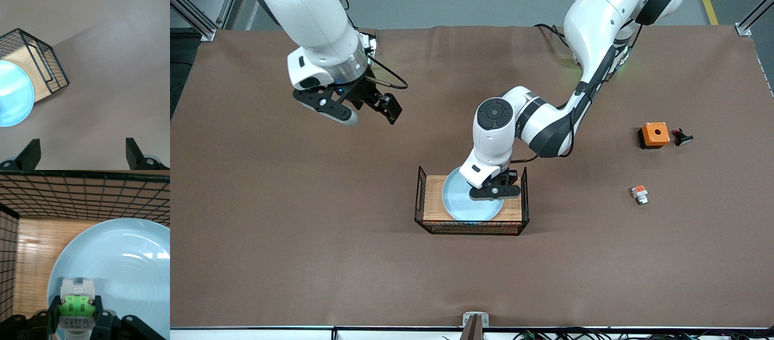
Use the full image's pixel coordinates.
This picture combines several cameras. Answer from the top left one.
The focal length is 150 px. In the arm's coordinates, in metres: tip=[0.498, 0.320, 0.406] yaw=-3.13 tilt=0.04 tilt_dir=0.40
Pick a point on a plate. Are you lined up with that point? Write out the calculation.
Plate: at (9, 87)
Going straight down, the gripper lands at: (92, 89)
Error right in the picture ≈ -0.227 m
Error up in the picture ≈ 0.031 m
Picture right, in the arm's axes = (cos(yaw), sin(yaw)) = (cos(-3.13), sin(-3.13)) = (-1.000, -0.012)
Picture up, in the arm's axes = (-sin(yaw), cos(yaw)) = (0.012, -1.000)
Move = error right × picture right + error up × picture up = -0.227 × (-1.000, -0.012) + 0.031 × (0.012, -1.000) = (0.227, -0.028) m
Goal = tip + move = (0.498, 0.320) + (0.227, -0.028) = (0.725, 0.292) m
Length of the move = √(0.227² + (-0.028)²) = 0.229 m
Lined up (within 0.02 m)? 0.229 ≥ 0.02, so no
